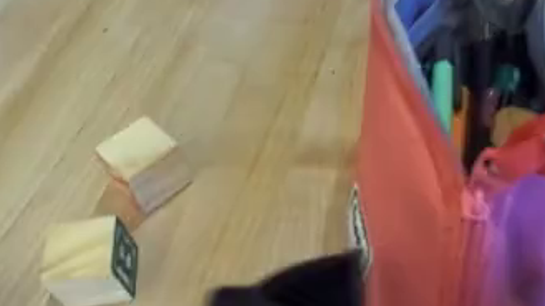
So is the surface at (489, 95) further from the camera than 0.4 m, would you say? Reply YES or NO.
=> NO
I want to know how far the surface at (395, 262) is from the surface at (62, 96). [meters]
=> Roughly 0.251 m
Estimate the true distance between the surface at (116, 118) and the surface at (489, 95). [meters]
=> Roughly 0.206 m
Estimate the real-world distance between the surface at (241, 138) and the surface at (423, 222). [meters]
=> Roughly 0.163 m
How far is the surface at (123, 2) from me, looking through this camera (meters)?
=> Roughly 0.430 m
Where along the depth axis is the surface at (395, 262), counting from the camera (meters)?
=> Roughly 0.203 m
